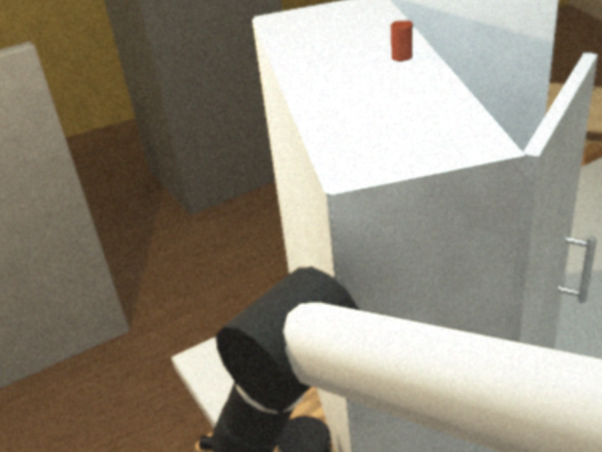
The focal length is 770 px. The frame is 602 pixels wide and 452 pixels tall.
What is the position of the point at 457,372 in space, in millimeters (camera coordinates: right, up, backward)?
(100, -94, -491)

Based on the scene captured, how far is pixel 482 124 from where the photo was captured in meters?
0.763

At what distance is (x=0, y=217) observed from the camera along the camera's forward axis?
2.169 meters

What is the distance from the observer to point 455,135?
752 millimetres

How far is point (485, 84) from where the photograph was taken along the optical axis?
110.5 centimetres

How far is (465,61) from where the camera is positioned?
1.095m

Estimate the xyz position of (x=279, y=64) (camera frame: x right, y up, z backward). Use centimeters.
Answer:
(-2.6, 18.9, -92.6)

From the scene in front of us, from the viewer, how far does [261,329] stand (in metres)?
0.645

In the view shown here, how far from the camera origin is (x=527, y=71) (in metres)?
1.077

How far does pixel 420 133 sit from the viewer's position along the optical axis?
29.97 inches

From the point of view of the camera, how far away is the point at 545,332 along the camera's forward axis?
3.281 feet
